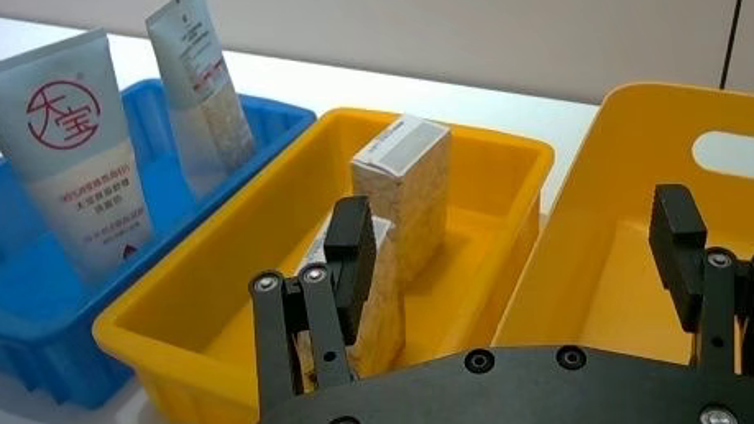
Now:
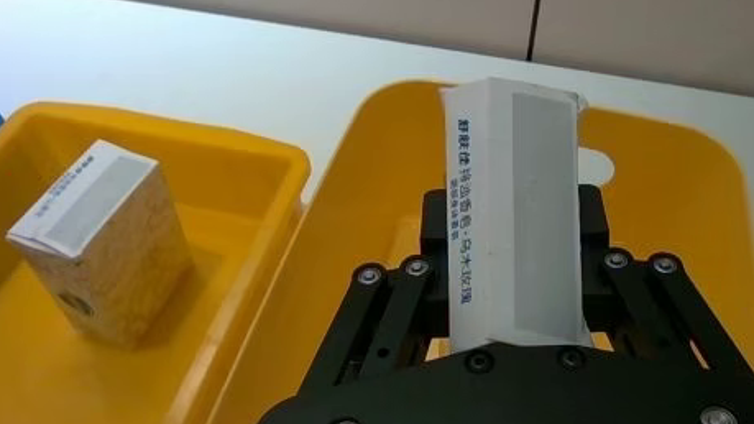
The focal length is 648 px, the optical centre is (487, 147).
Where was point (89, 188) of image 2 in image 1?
[404, 138]
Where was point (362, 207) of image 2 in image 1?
[598, 188]
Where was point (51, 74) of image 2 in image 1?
hidden
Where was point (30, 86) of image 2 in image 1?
hidden
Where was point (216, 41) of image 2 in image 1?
[446, 100]
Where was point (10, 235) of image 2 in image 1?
[353, 160]
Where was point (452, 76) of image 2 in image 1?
hidden
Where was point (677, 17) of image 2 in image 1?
out of view
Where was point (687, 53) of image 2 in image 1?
out of view
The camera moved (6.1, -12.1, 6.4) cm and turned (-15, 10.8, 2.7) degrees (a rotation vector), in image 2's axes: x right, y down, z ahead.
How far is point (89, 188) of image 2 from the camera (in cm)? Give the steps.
In image 1: (404, 138)
Lens distortion: small
Without the rotation = (404, 138) rotated by (15, -10.8, -2.7) degrees = (264, -34)
Shift in y = -34 − 188 = -222 px
Pixels from centre = -34 − 147 = -181 px
Depth = (focal length × move down − pixels from centre × move ahead) / shift = (648 × (-12.1) − (-181) × 6.4) / (-222) = (-7840.8 − (-1158.4)) / (-222) = -6682.4 / (-222) = 30.1 cm
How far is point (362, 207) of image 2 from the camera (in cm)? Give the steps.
In image 1: (598, 188)
Lens distortion: small
Without the rotation = (598, 188) rotated by (15, -10.8, -2.7) degrees = (473, 14)
Shift in y = 14 − 207 = -193 px
Pixels from centre = 14 − 147 = -133 px
Depth = (focal length × move down − pixels from centre × move ahead) / shift = (648 × (-12.1) − (-133) × 6.4) / (-193) = (-7840.8 − (-851.2)) / (-193) = -6989.6 / (-193) = 36.2 cm
